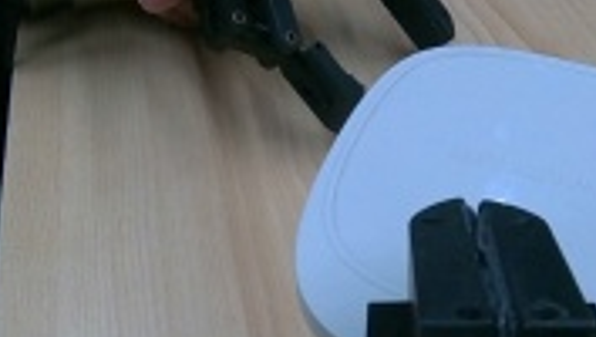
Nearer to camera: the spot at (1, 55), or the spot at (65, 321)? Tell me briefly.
the spot at (65, 321)
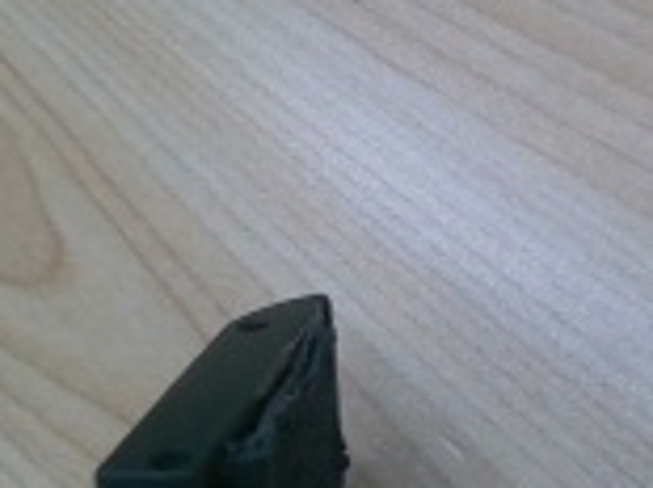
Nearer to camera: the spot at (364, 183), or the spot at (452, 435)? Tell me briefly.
the spot at (452, 435)
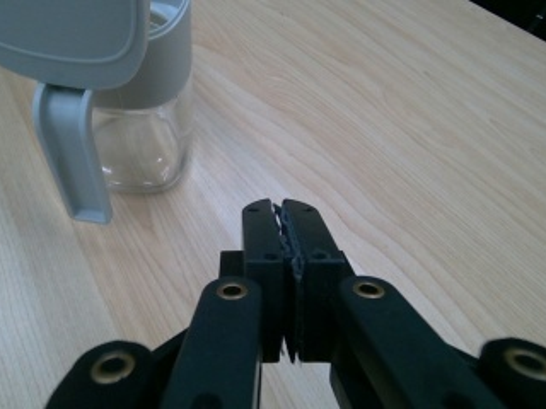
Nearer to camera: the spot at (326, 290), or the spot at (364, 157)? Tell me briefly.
the spot at (326, 290)
